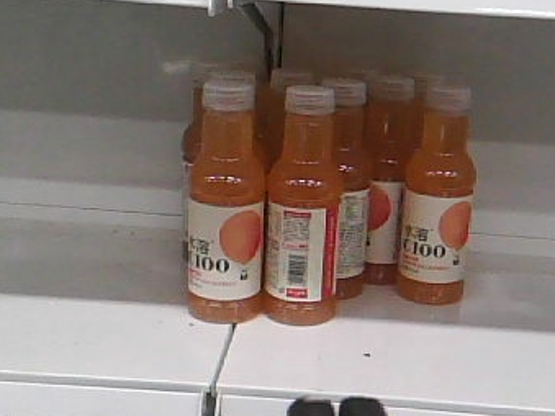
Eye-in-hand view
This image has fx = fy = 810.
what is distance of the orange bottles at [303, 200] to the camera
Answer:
Approximately 25.4 inches
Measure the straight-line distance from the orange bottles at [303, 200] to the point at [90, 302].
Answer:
Approximately 8.3 inches
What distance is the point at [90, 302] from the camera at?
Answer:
Approximately 28.0 inches
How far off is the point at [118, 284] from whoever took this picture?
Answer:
Approximately 29.4 inches
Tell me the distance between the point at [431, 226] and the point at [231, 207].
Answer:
Approximately 7.3 inches
